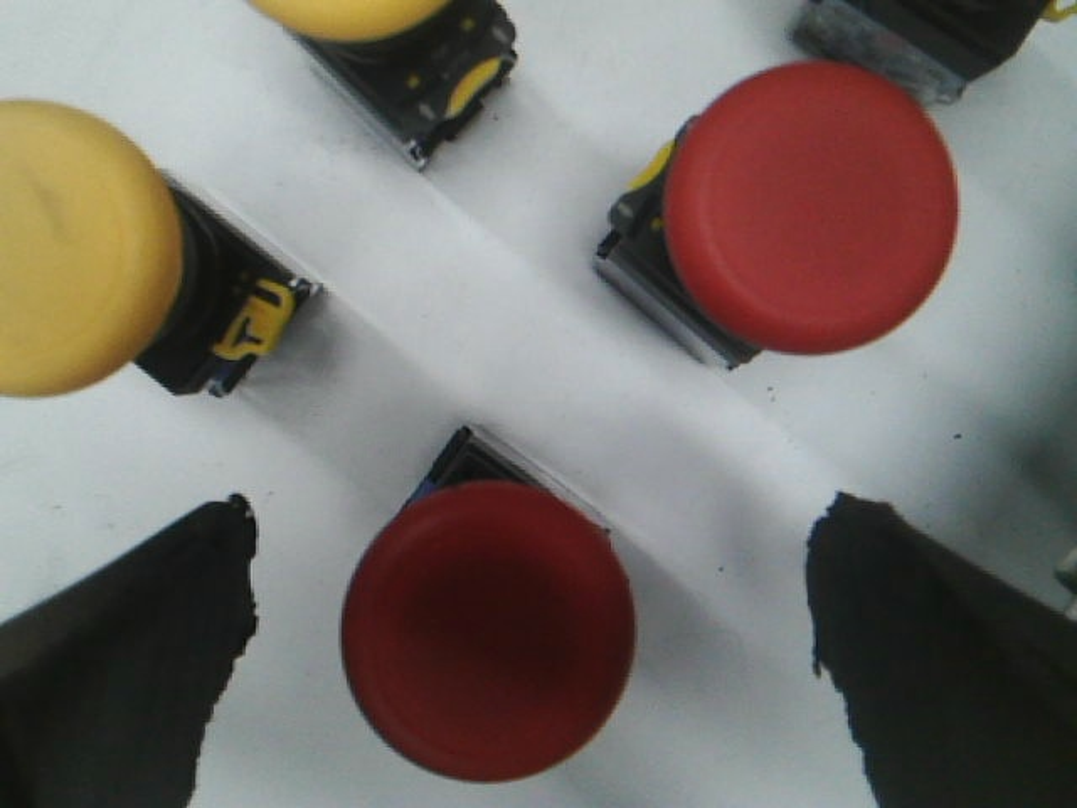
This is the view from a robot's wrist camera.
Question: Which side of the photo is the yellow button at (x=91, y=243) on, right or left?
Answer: left

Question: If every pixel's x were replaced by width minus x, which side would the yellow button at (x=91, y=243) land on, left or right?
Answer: right

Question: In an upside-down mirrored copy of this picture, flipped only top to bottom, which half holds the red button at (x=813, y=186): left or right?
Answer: right

